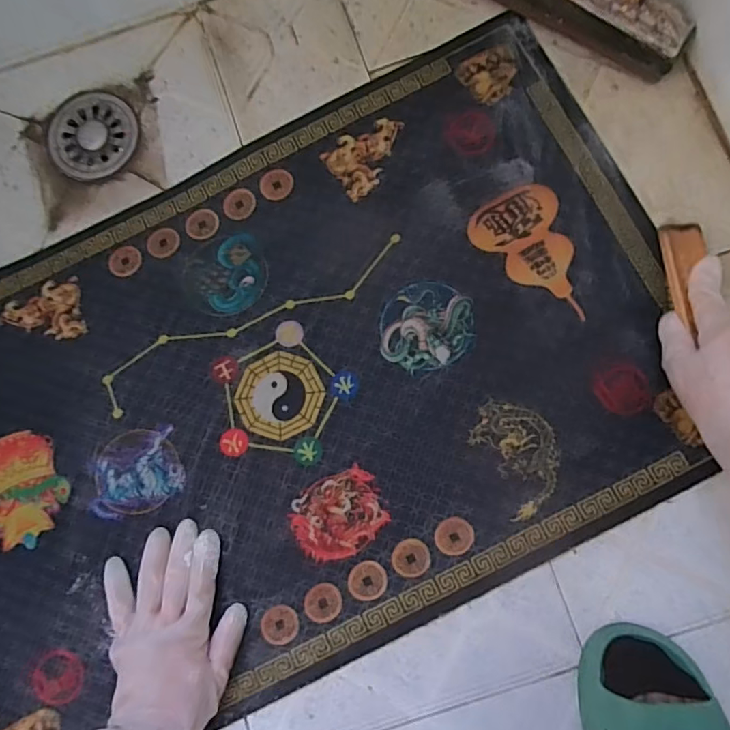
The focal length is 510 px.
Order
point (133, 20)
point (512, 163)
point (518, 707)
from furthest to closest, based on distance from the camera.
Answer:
point (133, 20), point (512, 163), point (518, 707)

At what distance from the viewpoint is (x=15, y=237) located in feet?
1.788

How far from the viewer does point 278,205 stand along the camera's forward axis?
0.524 m

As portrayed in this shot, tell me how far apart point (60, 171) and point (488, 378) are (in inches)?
20.07

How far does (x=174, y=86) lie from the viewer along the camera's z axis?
0.564 meters

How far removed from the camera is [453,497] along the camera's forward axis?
0.469m

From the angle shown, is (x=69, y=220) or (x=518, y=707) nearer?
(x=518, y=707)

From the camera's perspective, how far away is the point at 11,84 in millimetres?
566

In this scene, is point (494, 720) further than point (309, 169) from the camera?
No

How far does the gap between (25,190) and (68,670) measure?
0.493m

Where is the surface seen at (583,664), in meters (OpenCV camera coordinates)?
(0.187, 0.255, 0.434)

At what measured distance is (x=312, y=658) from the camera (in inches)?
17.99

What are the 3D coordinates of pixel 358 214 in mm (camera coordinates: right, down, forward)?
(-7, -153, 516)

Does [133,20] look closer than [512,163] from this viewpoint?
No

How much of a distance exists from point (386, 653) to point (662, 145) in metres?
0.550

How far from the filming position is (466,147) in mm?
514

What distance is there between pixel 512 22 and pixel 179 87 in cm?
36.5

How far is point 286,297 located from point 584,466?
32.4 centimetres

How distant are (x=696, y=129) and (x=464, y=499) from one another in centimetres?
43.0

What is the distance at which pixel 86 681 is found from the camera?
1.543 feet

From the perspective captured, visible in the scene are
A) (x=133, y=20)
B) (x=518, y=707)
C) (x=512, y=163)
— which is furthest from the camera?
(x=133, y=20)

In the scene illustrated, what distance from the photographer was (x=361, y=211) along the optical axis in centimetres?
51.6

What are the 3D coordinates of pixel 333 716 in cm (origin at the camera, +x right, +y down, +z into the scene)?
(-2.8, 31.2, 45.1)
